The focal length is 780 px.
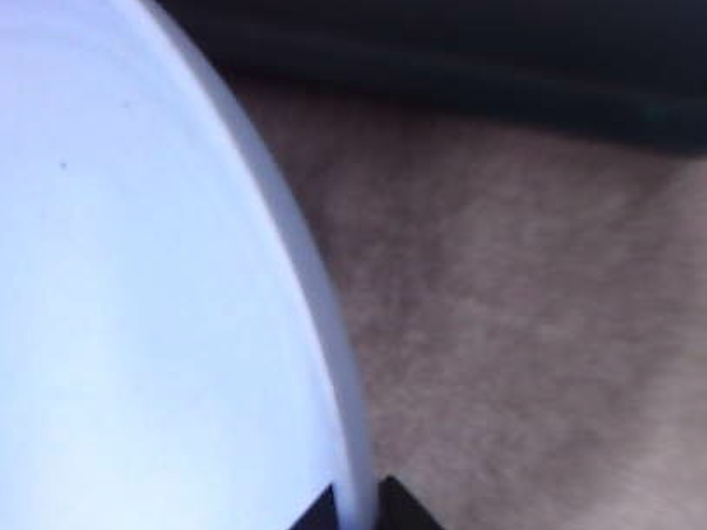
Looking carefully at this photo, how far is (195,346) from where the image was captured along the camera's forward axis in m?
0.146

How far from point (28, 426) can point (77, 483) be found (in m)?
0.021

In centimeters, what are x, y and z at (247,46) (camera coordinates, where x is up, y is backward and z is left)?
(6.2, -22.7, 3.0)

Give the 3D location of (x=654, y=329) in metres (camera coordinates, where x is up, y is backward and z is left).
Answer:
(-0.015, -0.186, -0.072)

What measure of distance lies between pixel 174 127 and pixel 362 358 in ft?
0.329

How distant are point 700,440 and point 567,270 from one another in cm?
5.1

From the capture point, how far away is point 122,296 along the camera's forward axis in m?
0.157

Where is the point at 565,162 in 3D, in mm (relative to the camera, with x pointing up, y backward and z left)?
(25, -197, -53)

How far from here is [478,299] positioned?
203mm

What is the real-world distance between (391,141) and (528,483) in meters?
0.097

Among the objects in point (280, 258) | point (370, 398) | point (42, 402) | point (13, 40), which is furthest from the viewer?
point (370, 398)

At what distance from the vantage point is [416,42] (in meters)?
0.211

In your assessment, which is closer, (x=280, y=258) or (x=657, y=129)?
(x=280, y=258)

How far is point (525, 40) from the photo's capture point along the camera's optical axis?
7.86 inches

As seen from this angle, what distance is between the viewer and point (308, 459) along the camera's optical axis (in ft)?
0.420

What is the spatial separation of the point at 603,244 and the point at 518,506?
0.069 m

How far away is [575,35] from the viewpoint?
0.195 metres

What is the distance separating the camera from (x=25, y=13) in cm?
14.5

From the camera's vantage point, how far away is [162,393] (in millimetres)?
155

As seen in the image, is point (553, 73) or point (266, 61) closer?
point (553, 73)

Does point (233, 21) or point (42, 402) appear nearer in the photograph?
point (42, 402)

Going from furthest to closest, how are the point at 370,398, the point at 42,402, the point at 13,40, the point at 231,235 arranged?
the point at 370,398
the point at 42,402
the point at 13,40
the point at 231,235
